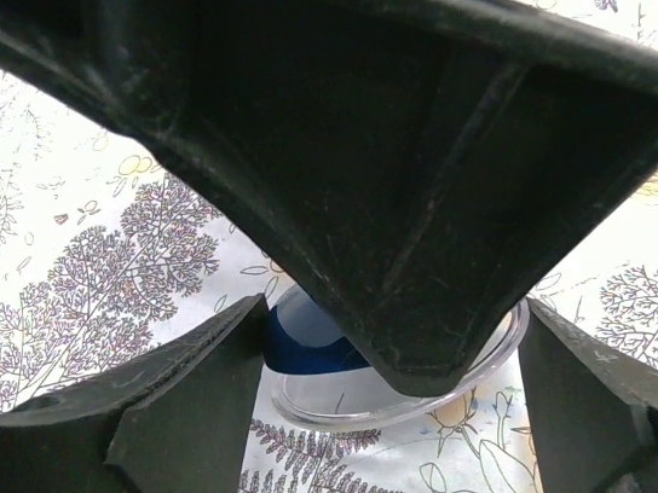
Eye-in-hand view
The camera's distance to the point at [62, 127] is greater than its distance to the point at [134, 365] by 17.5 cm.
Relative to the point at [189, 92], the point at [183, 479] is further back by 3.0 cm.
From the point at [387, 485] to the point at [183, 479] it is 8.2 cm.
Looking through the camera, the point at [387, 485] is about 15.7 cm away.
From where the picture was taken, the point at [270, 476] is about 16.9 cm away.
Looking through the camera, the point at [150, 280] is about 21.7 cm away.
